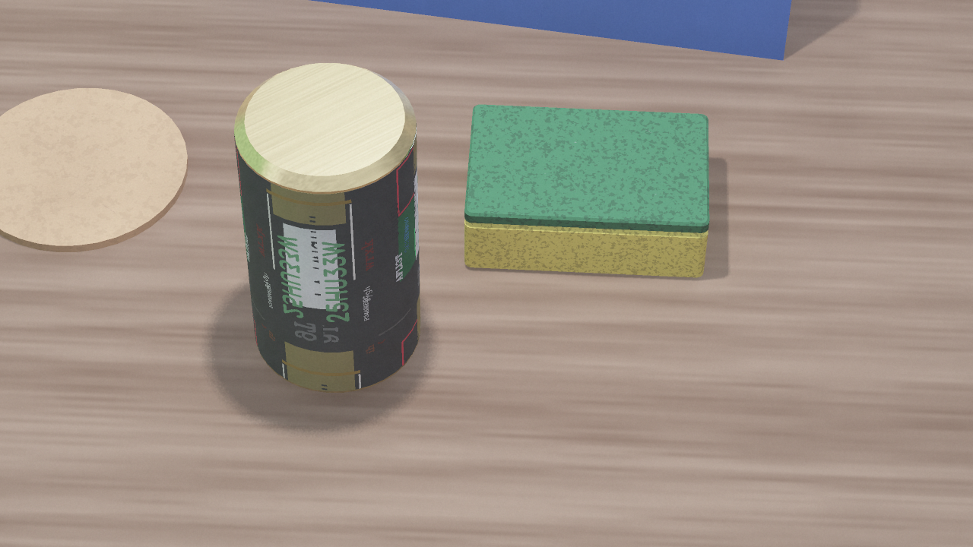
Compute the depth of the sponge seen at [587, 191] in camera coordinates. Roughly 953 mm.
Is the can seen at [331, 225] farther from the camera than the coaster seen at [87, 169], or is it the other way around? The coaster.
How far is the spot at pixel [232, 102] from me, looking through this camera? Roughly 1034 mm.
Q: distance between the coaster seen at [87, 169] and the spot at pixel [259, 109]? Roughly 168 mm.
